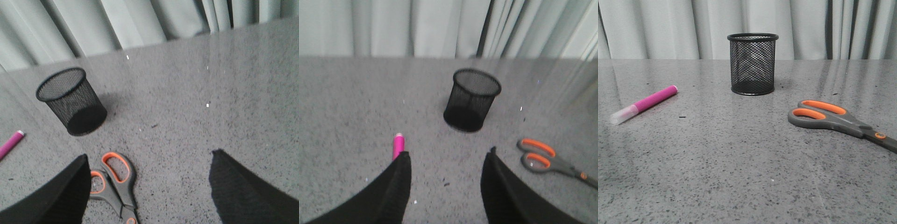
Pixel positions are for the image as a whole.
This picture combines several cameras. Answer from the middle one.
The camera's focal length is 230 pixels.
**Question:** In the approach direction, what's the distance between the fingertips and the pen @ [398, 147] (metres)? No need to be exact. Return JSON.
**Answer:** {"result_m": 0.21}

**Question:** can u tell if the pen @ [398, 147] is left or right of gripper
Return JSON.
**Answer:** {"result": "left"}

